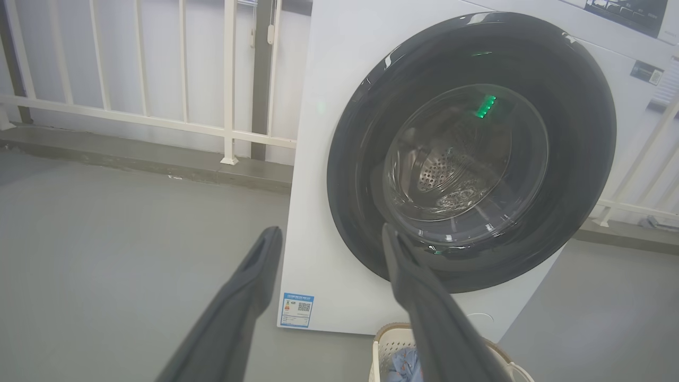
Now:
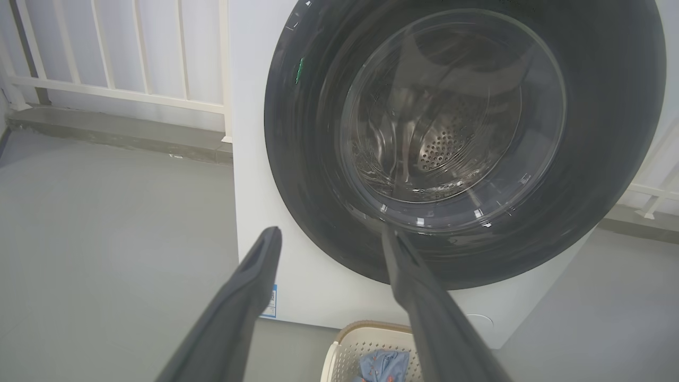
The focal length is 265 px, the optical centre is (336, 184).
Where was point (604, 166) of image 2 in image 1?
[579, 190]
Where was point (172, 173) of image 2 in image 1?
[174, 195]
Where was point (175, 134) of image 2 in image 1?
[173, 156]
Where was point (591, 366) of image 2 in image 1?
[571, 352]
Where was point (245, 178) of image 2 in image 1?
[300, 203]
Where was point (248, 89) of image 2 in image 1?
[314, 131]
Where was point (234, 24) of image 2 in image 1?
[310, 81]
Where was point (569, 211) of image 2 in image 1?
[555, 224]
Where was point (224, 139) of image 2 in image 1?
[223, 160]
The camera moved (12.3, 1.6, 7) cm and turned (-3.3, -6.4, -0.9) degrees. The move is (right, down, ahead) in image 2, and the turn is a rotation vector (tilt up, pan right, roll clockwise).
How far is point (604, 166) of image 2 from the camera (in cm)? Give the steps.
In image 1: (579, 190)
Lens distortion: too large to triangulate
Estimated depth ~ 30.9 cm
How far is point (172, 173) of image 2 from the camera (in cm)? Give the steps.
In image 1: (174, 195)
Lens distortion: small
Corrected for the turn = (174, 195) rotated by (3.3, 6.4, 0.9) degrees = (212, 177)
Shift in x = 212 - 172 = 40 px
Pixels from centre = 212 - 336 = -124 px
Depth = (focal length * move right - pixels from centre * move ahead) / shift = (265 * 12.3 - (-124) * 7) / 40 = (3259.5 - (-868)) / 40 = 4127.5 / 40 = 103.2 cm
